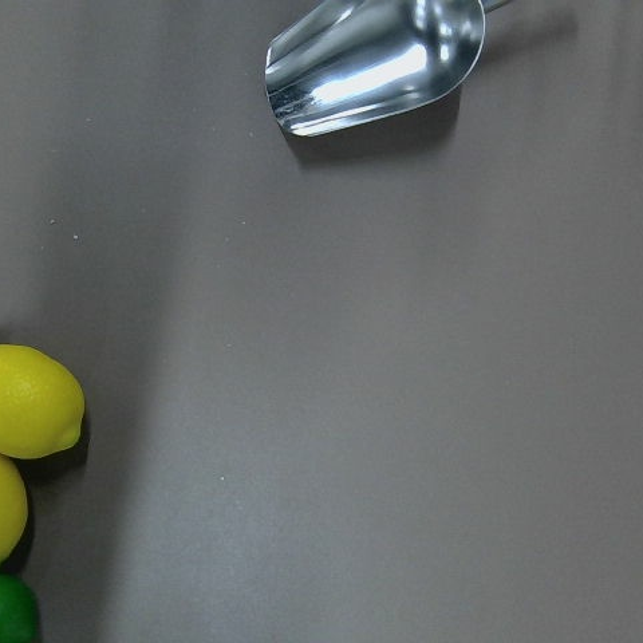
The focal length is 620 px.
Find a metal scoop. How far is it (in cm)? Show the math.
Location: (361, 60)
Endpoints: (265, 67), (472, 67)
Size in the image = 472 - 265 = 207 px
Actual size ≈ 13.7 cm
Distance = focal length · actual size / size in the image = 620 · 13.7 / 207 = 41.0 cm
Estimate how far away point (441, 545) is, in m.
0.442
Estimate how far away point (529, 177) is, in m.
0.445
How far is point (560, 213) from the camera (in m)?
0.445
